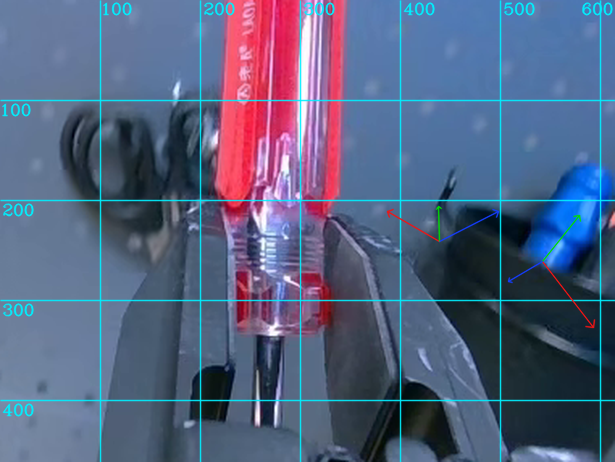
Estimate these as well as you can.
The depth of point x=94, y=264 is 27.4 centimetres.
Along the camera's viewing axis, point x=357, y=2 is 23.3 centimetres out.
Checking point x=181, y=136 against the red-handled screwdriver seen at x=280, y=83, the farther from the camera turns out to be point x=181, y=136.
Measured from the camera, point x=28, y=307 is 28.1 centimetres away.
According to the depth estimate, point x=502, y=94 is 25.3 centimetres from the camera.
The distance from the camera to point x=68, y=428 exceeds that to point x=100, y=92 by 7.5 centimetres.
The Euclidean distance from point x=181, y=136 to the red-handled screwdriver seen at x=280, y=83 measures 11.6 centimetres.
